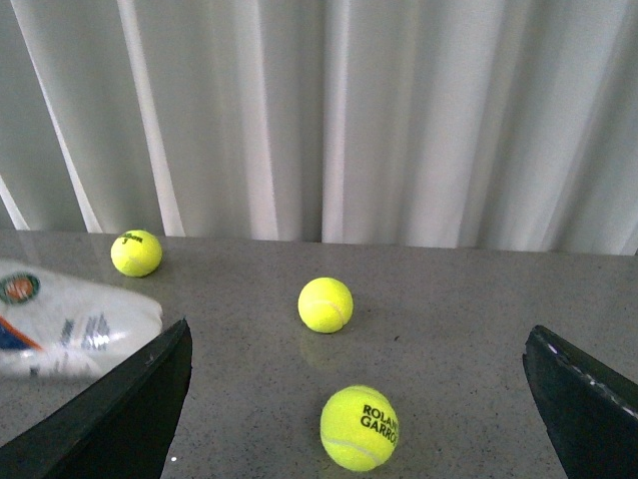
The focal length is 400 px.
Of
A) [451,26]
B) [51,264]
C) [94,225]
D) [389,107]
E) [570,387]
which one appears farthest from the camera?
[94,225]

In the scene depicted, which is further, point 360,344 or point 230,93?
point 230,93

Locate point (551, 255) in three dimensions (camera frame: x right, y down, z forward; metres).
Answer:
(0.396, 0.026, 0.674)

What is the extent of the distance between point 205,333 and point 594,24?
0.629 metres

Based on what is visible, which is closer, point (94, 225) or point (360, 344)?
point (360, 344)

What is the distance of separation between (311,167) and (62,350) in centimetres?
43.0

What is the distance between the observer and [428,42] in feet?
1.799

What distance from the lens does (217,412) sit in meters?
0.395

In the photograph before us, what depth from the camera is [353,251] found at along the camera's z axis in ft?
2.245

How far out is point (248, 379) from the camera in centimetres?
43.3

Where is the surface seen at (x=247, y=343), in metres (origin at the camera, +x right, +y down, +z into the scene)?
(-0.086, 0.126, 0.483)

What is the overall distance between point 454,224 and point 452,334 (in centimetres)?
23.6

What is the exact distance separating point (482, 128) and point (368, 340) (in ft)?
1.189

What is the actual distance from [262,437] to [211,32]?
530 millimetres

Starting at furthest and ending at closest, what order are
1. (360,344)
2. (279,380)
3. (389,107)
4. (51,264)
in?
1. (51,264)
2. (389,107)
3. (360,344)
4. (279,380)

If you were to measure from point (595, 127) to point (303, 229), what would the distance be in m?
0.485

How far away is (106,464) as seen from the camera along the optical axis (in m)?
0.067

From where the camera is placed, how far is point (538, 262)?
655 mm

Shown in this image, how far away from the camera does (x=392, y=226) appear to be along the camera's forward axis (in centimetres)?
71.8

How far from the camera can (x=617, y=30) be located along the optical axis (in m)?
0.501

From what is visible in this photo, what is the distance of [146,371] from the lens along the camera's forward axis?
7.8cm

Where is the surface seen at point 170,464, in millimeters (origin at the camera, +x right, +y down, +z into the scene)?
(-130, 198, 345)

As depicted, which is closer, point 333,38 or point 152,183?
point 333,38
